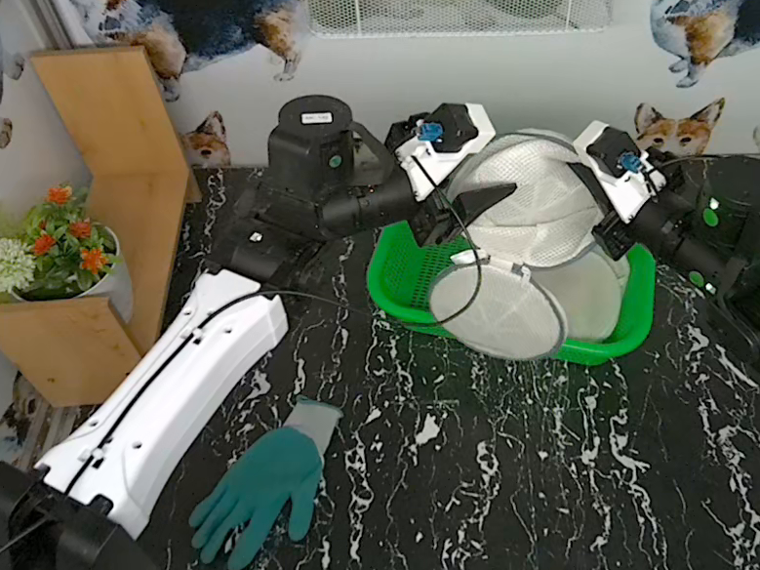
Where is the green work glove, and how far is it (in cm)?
(274, 467), 91.1 cm
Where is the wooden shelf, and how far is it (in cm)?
(118, 118), 105.0 cm
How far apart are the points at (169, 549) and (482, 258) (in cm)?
50.3
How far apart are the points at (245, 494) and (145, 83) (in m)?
0.560
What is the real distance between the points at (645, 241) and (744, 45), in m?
0.613
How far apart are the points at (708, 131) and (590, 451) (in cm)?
62.4
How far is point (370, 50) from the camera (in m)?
1.113
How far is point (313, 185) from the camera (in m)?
0.558
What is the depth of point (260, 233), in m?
0.564
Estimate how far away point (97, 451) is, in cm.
44.0
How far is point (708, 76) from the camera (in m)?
1.162
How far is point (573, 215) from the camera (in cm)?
75.4
